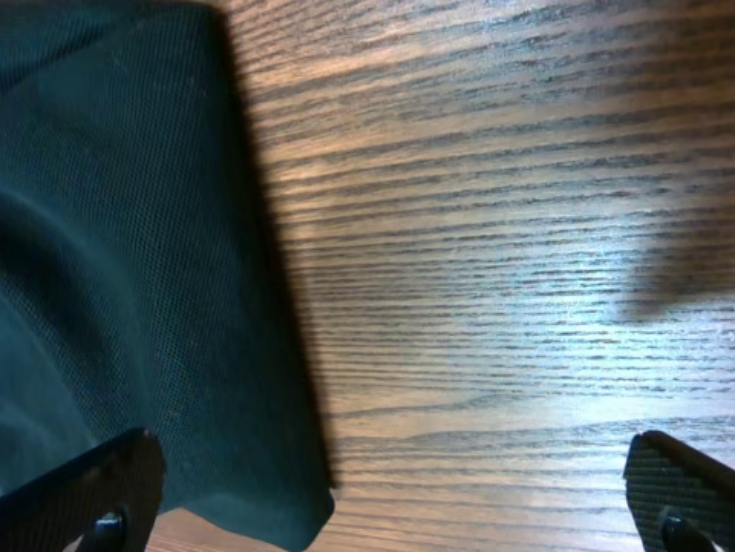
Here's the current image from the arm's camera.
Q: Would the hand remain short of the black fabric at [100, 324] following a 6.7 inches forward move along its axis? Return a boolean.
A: false
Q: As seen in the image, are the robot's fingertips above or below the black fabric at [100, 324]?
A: below
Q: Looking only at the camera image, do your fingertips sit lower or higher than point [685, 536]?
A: higher
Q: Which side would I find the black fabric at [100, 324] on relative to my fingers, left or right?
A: left
